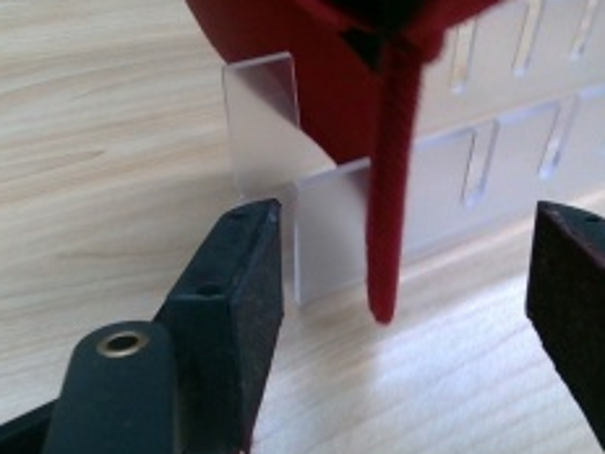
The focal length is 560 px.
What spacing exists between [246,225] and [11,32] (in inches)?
12.33

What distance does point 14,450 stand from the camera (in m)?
0.07

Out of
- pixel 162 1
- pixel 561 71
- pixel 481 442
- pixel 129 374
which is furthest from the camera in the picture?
pixel 162 1

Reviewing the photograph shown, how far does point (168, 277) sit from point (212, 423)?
0.15 meters

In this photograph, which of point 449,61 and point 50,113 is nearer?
point 449,61

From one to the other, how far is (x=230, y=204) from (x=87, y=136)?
0.278 feet

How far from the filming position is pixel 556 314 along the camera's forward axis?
0.300ft

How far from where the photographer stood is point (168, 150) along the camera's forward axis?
0.902 feet

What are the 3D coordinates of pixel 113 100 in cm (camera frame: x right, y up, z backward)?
(-9.7, 6.6, -29.9)

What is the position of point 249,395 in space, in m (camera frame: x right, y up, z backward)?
(-0.008, -0.024, -0.083)

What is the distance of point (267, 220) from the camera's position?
98 mm

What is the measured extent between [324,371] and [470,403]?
5.2cm

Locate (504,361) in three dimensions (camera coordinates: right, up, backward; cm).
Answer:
(7.4, -4.9, -20.1)

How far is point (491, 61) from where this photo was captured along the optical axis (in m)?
0.26

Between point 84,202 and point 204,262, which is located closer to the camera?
point 204,262

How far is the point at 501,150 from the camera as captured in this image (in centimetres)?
19.9

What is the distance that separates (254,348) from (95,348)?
0.92 inches

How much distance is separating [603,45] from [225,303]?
0.29 m

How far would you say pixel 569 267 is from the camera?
0.09 meters

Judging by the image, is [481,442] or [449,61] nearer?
[481,442]

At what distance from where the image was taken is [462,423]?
0.19 metres

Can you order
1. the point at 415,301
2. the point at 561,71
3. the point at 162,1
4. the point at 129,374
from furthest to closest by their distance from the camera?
the point at 162,1
the point at 561,71
the point at 415,301
the point at 129,374

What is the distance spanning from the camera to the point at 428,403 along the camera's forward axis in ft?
0.63
